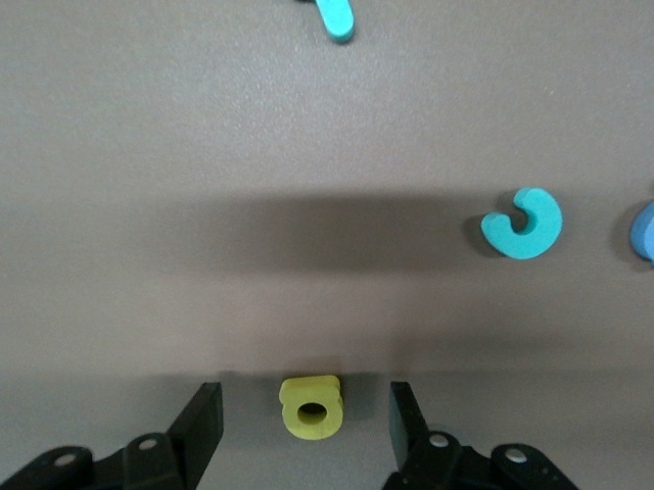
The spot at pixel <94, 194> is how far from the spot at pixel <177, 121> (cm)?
4.2

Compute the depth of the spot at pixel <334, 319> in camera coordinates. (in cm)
15.5

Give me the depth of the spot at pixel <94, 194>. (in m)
0.146

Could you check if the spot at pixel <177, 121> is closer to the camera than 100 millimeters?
No

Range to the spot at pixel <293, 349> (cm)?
15.8

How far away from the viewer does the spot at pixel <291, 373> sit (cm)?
16.1

